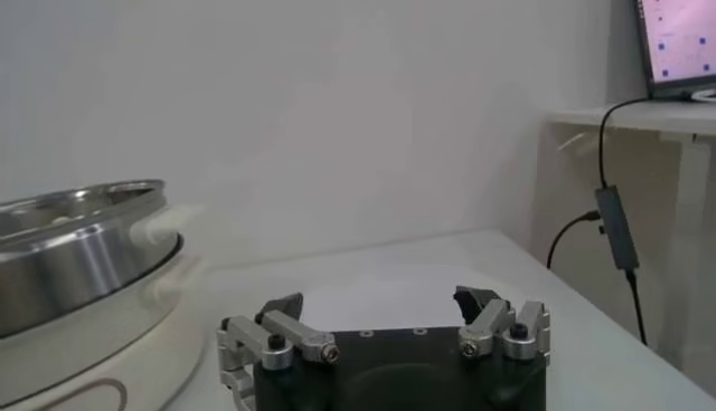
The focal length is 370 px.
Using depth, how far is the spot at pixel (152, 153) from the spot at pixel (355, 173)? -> My estimate is 36.5 cm.
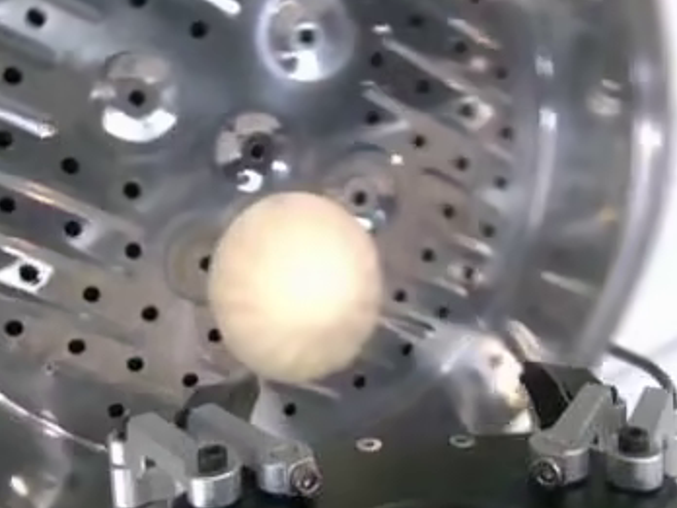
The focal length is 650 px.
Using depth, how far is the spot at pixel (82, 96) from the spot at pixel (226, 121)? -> My estimate is 5.5 cm.
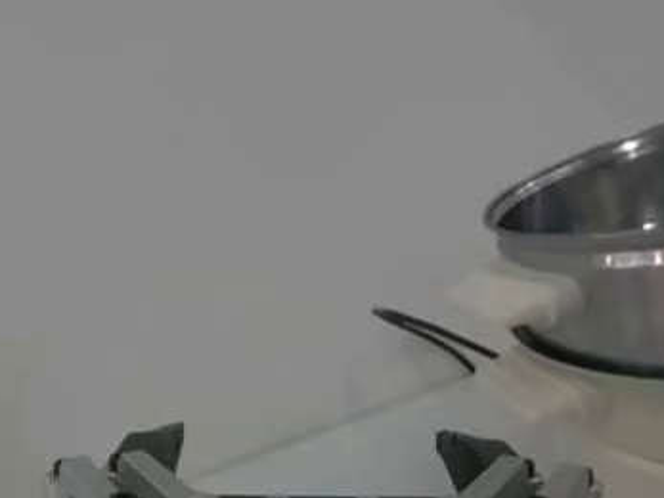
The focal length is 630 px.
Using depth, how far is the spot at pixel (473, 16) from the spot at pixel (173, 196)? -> My estimate is 34.5 cm.
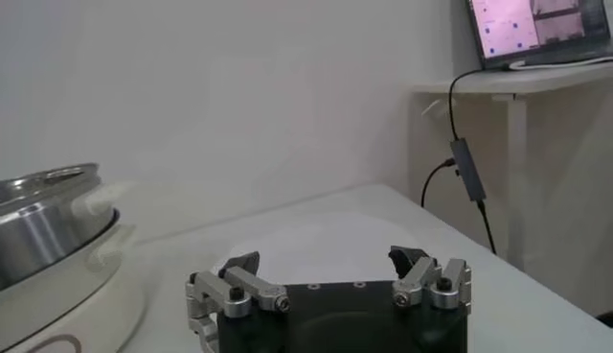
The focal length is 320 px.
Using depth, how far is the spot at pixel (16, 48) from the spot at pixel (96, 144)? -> My estimate is 20.1 cm.
